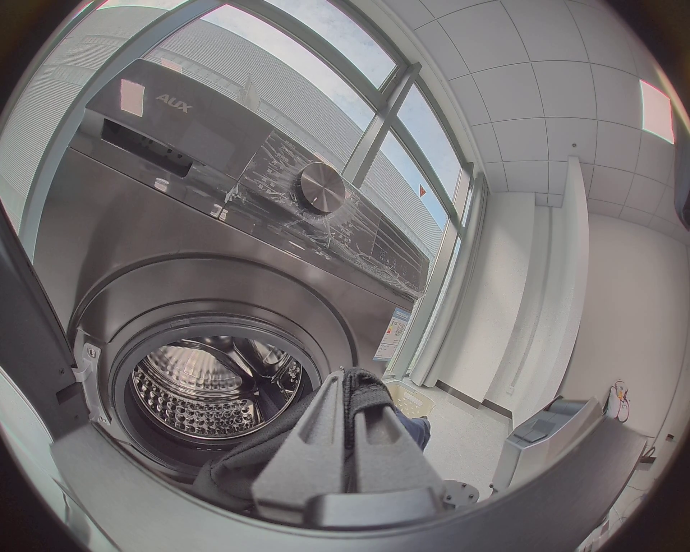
Operator: Tell which is farther away: the drum at (208, 387) or the spot at (314, 105).
Robot: Looks like the spot at (314, 105).
Operator: what depth is the spot at (475, 279) at
(Unit: m)
Robot: Somewhere near 2.08 metres.
Operator: depth check: the spot at (514, 238) vs the spot at (332, 104), which is farther
Robot: The spot at (514, 238) is deeper.
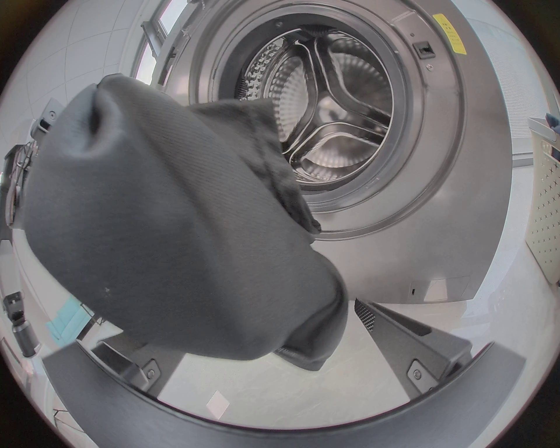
Operator: Tell which is farther away: the steel drum at (326, 111) or the spot at (372, 170).
Robot: Looks like the steel drum at (326, 111).
Operator: what depth is the spot at (251, 94) at
(Unit: m)
Robot: Somewhere near 0.27 metres.
Operator: depth check: the spot at (364, 216) vs the spot at (330, 152), which is farther
Robot: The spot at (330, 152) is deeper.
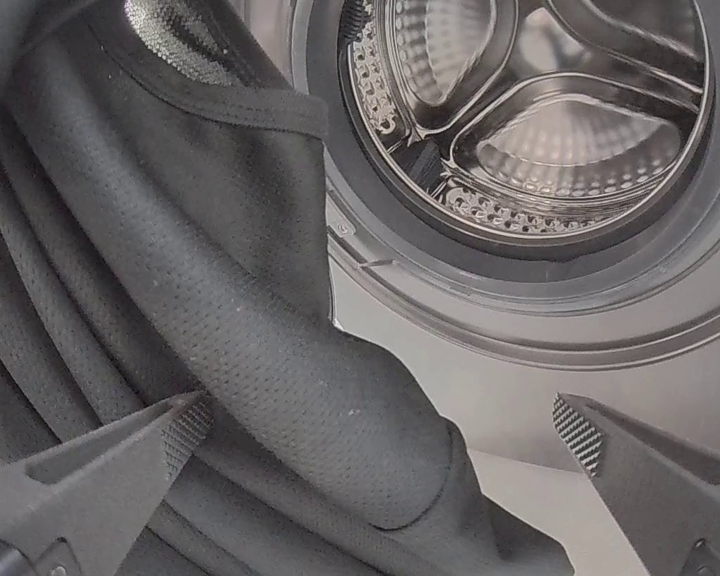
Operator: Tell which is farther away: the spot at (520, 175) or the spot at (481, 238).
Robot: Looks like the spot at (520, 175).
Operator: what depth is the spot at (432, 308) at
(Unit: m)
Robot: Somewhere near 0.37 metres.
Operator: depth check: the spot at (552, 54) vs the spot at (225, 344), which is farther
Robot: The spot at (552, 54) is deeper.
